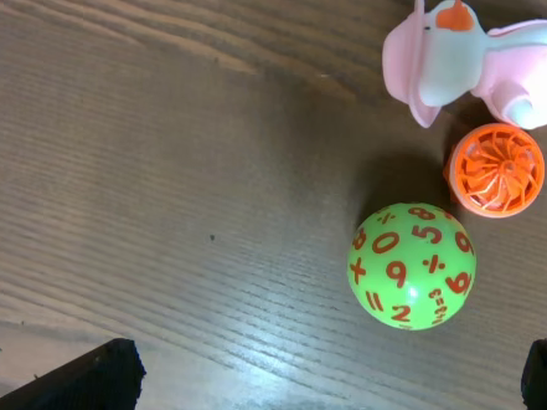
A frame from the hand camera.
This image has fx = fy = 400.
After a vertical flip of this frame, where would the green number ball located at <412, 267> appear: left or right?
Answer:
Right
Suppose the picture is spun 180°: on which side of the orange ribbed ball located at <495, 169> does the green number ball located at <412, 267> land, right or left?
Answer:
Right
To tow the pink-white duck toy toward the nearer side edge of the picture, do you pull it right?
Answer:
Yes
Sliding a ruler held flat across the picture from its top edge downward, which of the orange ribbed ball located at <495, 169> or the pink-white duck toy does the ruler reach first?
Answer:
The pink-white duck toy
